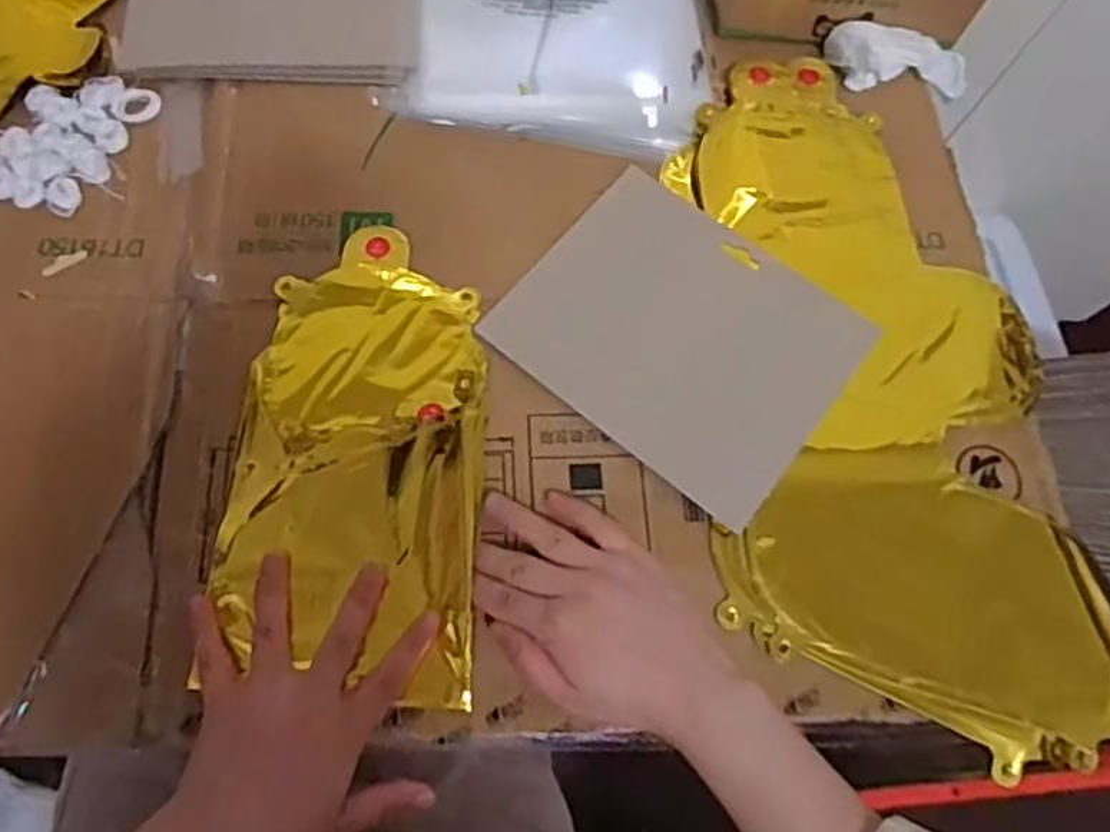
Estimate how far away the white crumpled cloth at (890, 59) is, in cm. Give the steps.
Opposite edges: (822, 53), (965, 65)
Physical size: about 10.4 cm
Apparent size = sqrt((965 - 822)^2 + (65 - 53)^2) = 144 px
Focal length: about 840 px
Depth = focal length * physical size / apparent size = 840 * 10.4 / 144 = 60.7 cm
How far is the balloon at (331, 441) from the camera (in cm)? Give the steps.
Opposite edges: (383, 226), (358, 674)
Physical size: about 25.4 cm
Apparent size = sqrt((383 - 358)^2 + (674 - 226)^2) = 449 px
Depth = focal length * physical size / apparent size = 840 * 25.4 / 449 = 47.5 cm
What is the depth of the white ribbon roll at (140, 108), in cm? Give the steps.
Opposite edges: (112, 105), (162, 105)
Physical size: about 3.4 cm
Apparent size = 162 - 112 = 50 px
Depth = focal length * physical size / apparent size = 840 * 3.4 / 50 = 57.1 cm
